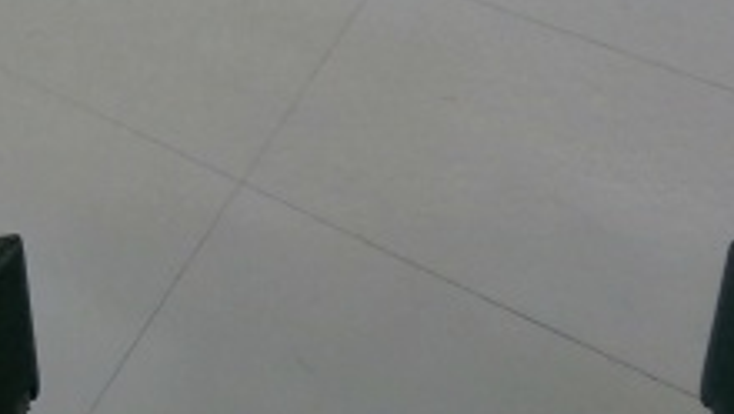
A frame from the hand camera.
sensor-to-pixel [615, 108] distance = 22.4 cm.
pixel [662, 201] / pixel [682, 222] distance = 0.8 cm.
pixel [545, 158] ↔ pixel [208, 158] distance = 9.9 cm.
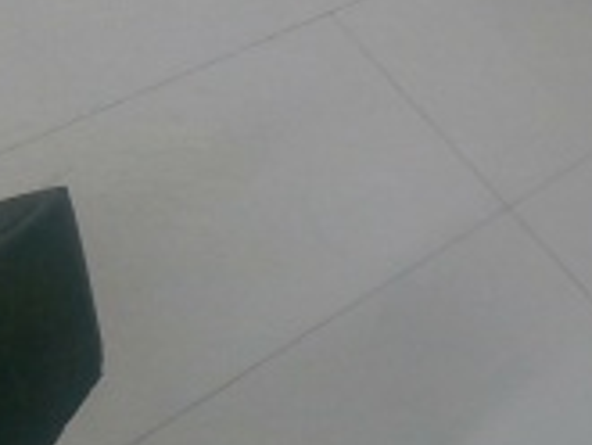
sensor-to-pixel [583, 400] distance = 19.7 cm.
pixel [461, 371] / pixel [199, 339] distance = 6.9 cm.
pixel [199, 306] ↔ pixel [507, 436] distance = 8.7 cm.
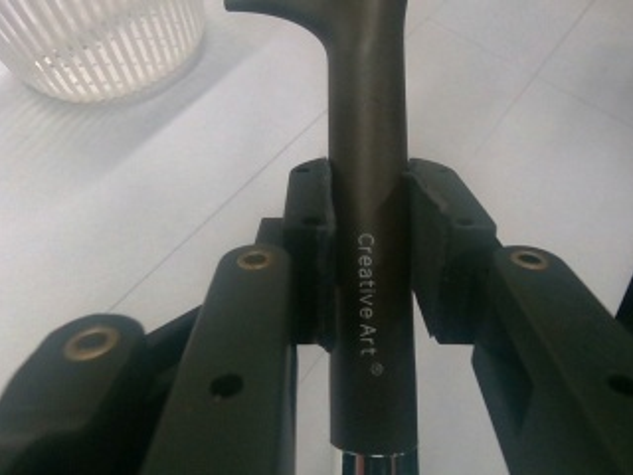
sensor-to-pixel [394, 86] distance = 9.3 cm.
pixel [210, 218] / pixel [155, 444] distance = 19.3 cm.
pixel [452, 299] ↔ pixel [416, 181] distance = 2.7 cm.
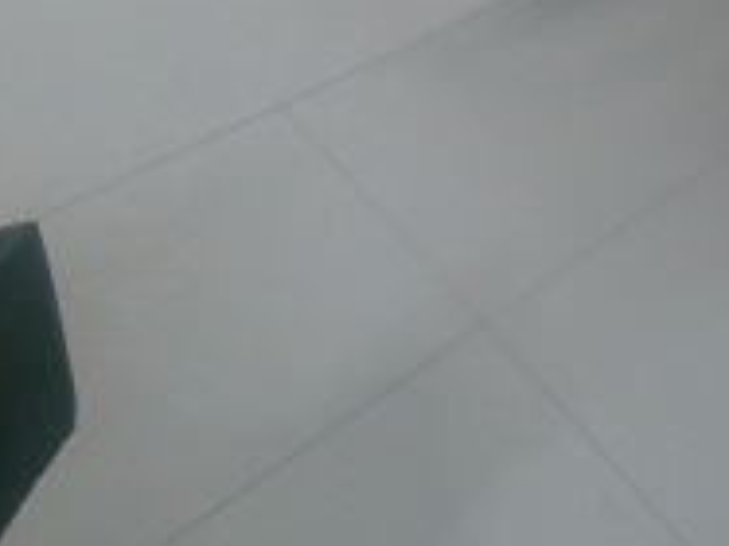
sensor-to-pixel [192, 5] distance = 28.1 cm.
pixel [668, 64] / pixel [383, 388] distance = 16.3 cm.
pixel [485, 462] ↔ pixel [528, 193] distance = 8.7 cm.
